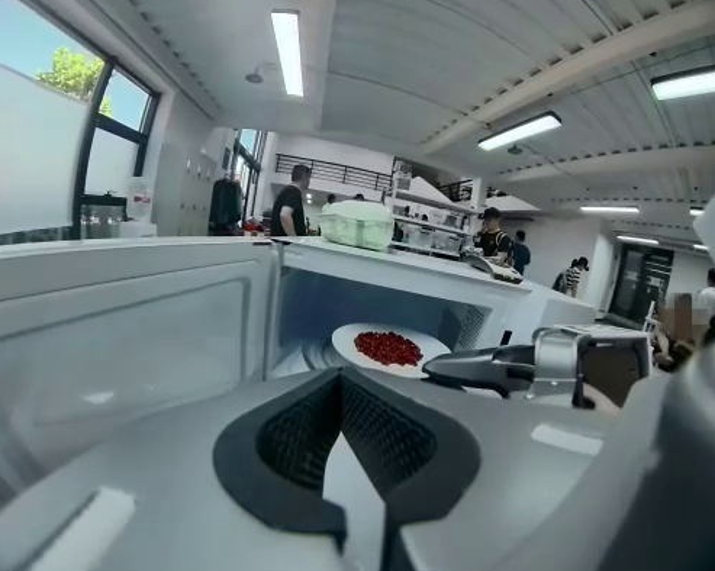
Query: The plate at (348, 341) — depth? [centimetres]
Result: Its depth is about 27.4 centimetres.
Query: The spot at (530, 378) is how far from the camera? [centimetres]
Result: Around 13.5 centimetres.
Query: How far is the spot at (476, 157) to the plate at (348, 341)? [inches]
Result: Straight line: 177.7 inches.
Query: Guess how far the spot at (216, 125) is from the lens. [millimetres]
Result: It's roughly 2665 millimetres from the lens.
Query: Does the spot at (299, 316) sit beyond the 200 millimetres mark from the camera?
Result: yes
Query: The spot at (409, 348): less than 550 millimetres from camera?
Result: yes
